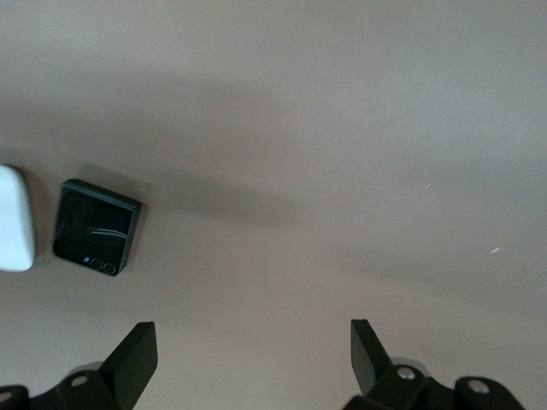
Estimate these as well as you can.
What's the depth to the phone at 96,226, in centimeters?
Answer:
about 31.6 centimeters
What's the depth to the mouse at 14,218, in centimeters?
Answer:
about 31.7 centimeters
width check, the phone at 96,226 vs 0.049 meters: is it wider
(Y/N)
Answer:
Y
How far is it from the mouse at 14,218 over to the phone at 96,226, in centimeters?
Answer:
about 8.0 centimeters
